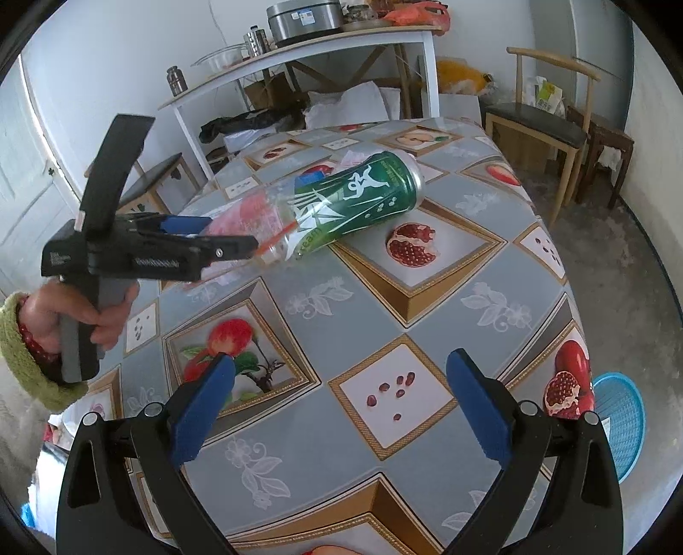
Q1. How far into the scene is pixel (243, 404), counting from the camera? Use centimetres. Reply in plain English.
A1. The camera is separated from pixel (243, 404) by 17.7 cm.

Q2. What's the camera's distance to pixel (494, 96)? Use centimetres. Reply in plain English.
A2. Measured from the camera, pixel (494, 96) is 112.8 cm away.

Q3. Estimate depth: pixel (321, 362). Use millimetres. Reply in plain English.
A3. Pixel (321, 362) sits 189 mm from the camera.

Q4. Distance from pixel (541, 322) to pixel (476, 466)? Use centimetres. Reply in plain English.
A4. Measured in 3D, the distance from pixel (476, 466) to pixel (541, 322) is 11.7 cm.

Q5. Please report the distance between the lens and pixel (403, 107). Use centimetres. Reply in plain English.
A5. Looking through the camera, pixel (403, 107) is about 120.2 cm away.

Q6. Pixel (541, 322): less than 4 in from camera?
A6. No

